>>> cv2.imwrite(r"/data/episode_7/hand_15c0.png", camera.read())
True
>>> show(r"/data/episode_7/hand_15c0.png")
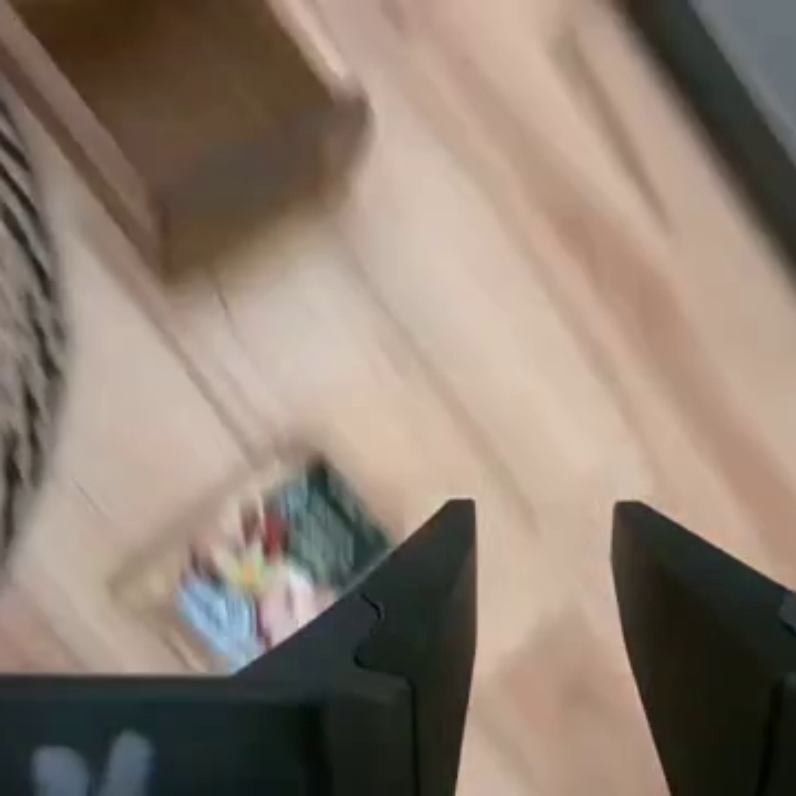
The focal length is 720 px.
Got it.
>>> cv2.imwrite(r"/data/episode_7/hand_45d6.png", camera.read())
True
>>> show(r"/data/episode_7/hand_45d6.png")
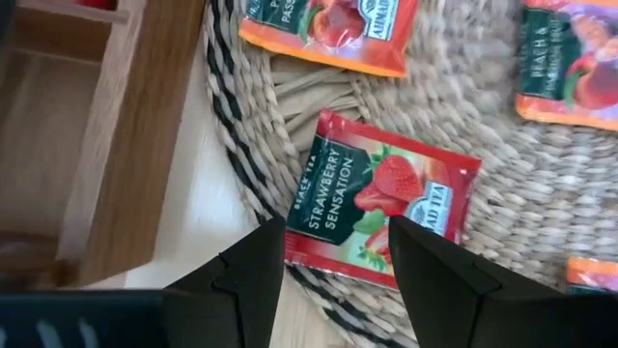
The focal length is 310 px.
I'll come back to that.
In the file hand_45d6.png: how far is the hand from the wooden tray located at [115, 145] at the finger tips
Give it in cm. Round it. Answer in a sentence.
Distance from the claw tips to the wooden tray located at [115, 145] is estimated at 8cm.
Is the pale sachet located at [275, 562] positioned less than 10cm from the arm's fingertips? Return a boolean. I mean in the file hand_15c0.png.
False
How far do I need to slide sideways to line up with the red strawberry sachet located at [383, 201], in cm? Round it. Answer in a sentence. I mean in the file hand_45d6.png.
Taken left-right from the claw, the red strawberry sachet located at [383, 201] is located 2cm right.
